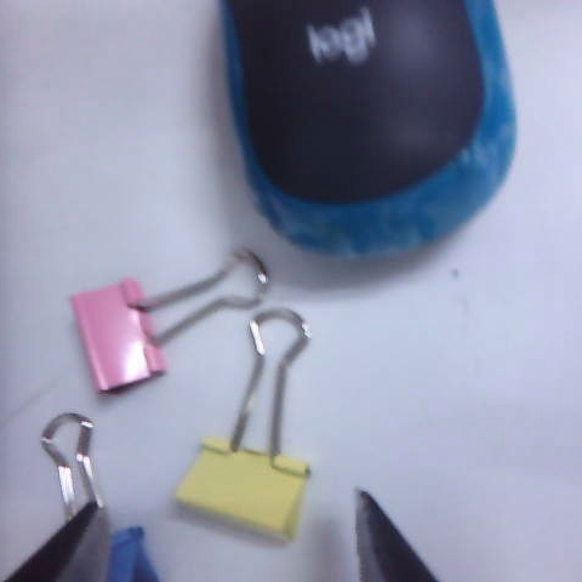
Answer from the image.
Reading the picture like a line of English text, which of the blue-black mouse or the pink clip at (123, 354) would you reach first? the pink clip
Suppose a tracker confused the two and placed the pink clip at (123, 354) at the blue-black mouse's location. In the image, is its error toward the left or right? right
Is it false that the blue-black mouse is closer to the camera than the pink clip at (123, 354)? no
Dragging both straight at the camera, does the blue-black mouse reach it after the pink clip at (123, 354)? no
